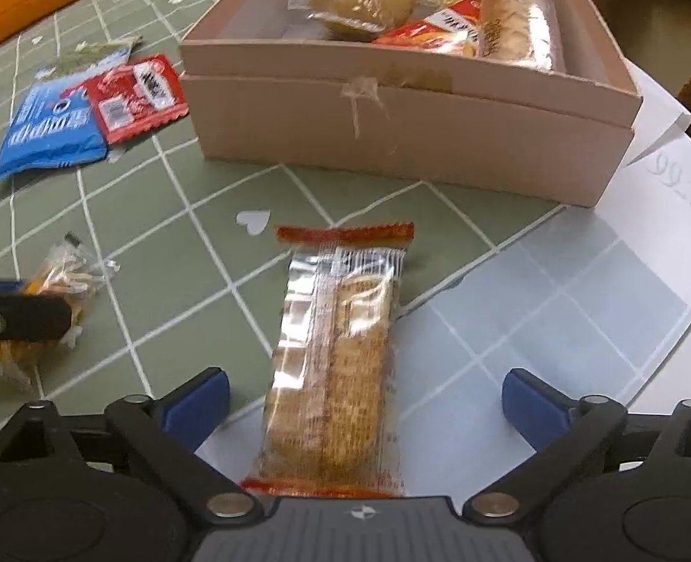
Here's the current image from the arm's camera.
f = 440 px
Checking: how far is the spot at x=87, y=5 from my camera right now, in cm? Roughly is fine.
I'd estimate 38 cm.
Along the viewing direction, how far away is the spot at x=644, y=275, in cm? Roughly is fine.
It's 18 cm away.
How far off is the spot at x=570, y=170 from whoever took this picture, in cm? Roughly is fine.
The camera is 18 cm from the spot at x=570, y=170.
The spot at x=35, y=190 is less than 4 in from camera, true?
No.
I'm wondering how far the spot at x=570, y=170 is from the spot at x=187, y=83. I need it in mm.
Around 177 mm, point to point.
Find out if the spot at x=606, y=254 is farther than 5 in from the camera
Yes.
